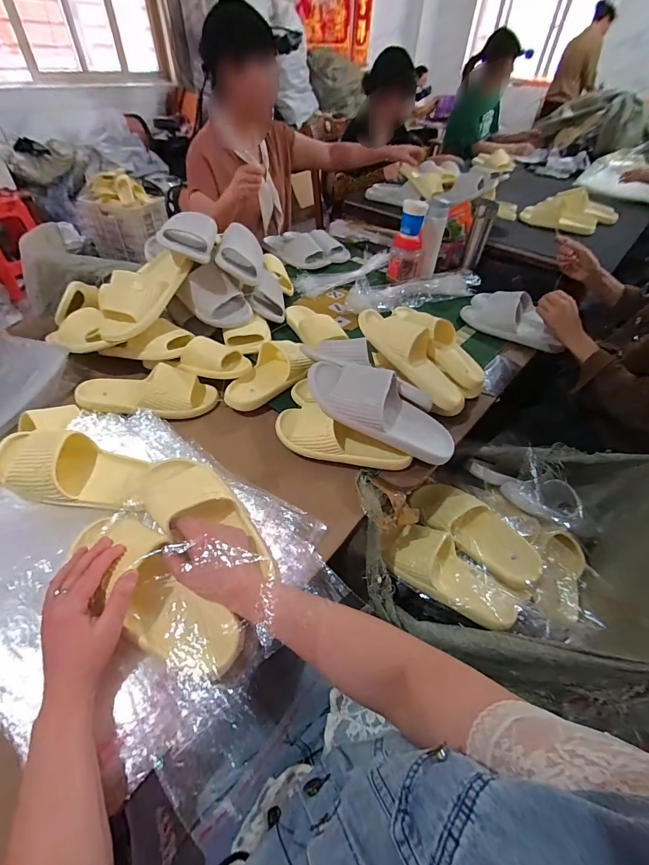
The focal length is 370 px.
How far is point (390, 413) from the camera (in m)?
0.595
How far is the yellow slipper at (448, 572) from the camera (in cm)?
63.2
